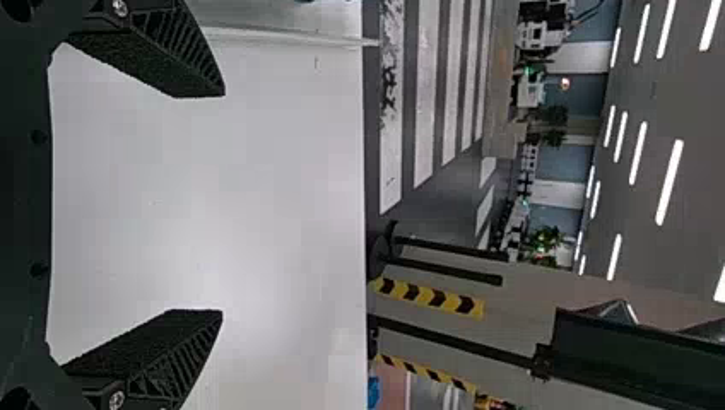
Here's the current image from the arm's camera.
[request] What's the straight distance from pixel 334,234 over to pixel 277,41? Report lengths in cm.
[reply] roughly 30.7 cm
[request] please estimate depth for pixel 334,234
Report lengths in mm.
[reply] roughly 612 mm
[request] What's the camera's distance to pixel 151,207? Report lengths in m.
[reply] roughly 0.324 m
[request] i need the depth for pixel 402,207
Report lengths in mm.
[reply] roughly 3159 mm
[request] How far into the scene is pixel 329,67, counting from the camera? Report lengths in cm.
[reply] roughly 53.6 cm
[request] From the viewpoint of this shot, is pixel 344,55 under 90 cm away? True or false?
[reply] true
